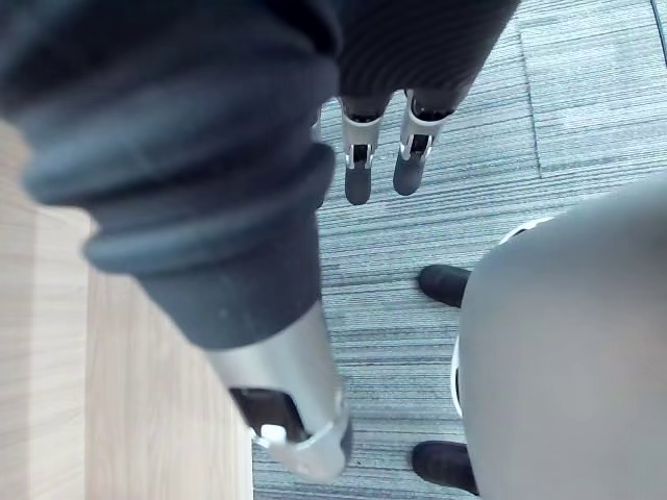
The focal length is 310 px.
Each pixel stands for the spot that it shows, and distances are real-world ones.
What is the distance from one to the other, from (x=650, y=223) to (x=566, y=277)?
3.4 cm

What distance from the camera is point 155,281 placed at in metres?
0.05

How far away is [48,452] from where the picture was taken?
57.5 centimetres

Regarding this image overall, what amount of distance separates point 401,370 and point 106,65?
602 mm

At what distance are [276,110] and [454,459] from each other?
2.026 ft

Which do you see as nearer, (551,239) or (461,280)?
(551,239)

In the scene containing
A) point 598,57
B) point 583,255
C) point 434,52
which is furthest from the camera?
point 598,57

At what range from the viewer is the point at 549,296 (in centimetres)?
13.9

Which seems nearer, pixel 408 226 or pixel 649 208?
pixel 649 208

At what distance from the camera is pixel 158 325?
63.9cm

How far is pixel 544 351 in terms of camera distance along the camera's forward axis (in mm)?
135

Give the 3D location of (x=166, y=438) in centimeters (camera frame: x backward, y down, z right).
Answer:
(-60.3, 33.6, -30.0)

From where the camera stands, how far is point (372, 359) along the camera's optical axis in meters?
0.59

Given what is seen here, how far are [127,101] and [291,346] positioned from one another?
1.83 inches

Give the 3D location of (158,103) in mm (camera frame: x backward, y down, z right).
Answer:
(-37, -19, -19)

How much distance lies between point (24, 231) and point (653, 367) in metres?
0.83

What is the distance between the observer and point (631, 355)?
11.2 cm

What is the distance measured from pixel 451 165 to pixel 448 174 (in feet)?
0.06

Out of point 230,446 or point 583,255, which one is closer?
point 583,255

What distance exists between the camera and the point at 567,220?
0.15 meters

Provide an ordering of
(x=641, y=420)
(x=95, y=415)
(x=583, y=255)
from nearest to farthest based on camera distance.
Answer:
1. (x=641, y=420)
2. (x=583, y=255)
3. (x=95, y=415)

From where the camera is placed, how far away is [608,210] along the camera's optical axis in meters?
0.14

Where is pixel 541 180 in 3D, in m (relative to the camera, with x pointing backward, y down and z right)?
(-0.537, -0.139, 0.372)
